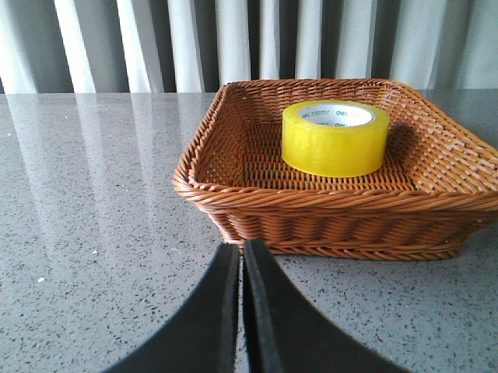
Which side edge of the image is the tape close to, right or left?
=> right
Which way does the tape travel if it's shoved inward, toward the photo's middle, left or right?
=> left
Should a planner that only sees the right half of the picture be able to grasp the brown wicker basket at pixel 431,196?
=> yes
